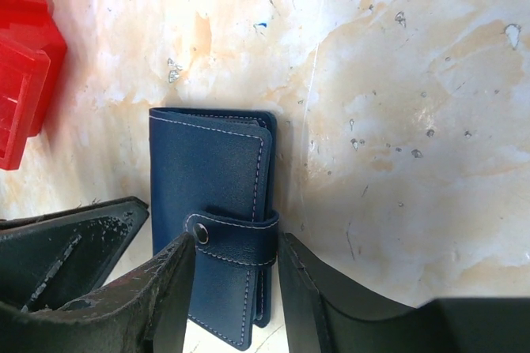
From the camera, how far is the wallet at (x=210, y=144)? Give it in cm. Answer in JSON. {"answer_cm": 14.7}
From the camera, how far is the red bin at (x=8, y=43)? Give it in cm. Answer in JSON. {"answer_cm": 19.5}
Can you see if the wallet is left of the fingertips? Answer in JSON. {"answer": true}
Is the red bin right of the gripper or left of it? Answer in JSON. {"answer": "left"}
